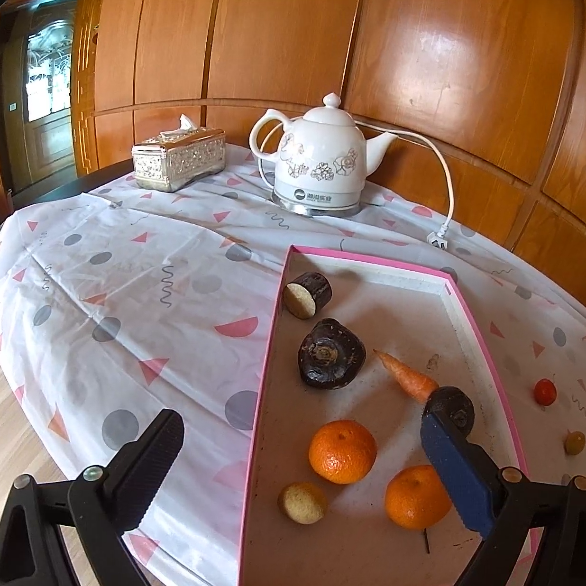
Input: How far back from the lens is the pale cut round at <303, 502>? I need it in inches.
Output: approx. 5.2 inches
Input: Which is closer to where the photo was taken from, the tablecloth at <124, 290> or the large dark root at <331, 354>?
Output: the large dark root
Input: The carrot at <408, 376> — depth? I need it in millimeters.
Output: approx. 205 millimeters
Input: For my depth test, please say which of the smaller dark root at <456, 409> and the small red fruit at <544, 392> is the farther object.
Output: the small red fruit
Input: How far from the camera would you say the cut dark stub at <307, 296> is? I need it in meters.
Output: approx. 0.239 meters
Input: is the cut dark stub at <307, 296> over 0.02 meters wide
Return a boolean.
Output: true
